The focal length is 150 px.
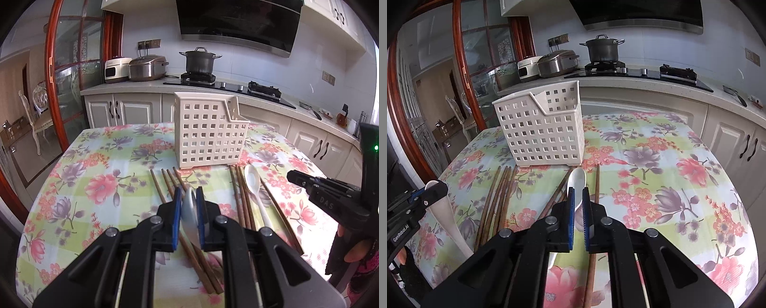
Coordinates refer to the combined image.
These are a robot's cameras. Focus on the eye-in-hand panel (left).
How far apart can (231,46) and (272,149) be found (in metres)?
1.042

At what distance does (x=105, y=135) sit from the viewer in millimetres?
427

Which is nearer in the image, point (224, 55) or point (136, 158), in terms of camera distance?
point (136, 158)

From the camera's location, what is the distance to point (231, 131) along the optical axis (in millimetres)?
279

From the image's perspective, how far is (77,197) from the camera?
0.220 metres

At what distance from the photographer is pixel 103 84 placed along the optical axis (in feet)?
3.396

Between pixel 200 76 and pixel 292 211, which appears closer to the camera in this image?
pixel 292 211

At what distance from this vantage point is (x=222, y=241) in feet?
0.212

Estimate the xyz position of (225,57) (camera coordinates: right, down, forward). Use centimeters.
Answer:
(31.8, -84.7, 101.0)

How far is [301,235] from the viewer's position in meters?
0.177

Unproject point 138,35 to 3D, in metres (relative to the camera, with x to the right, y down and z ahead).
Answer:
(-0.517, -1.230, 1.047)

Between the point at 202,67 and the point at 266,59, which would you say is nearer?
the point at 202,67

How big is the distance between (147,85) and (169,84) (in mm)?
136

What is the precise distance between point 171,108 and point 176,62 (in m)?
0.676

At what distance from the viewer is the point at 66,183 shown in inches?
9.51

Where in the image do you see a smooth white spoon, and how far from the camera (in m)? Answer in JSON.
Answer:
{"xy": [189, 213], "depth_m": 0.107}

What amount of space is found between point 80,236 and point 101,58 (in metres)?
1.677

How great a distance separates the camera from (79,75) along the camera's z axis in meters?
0.936
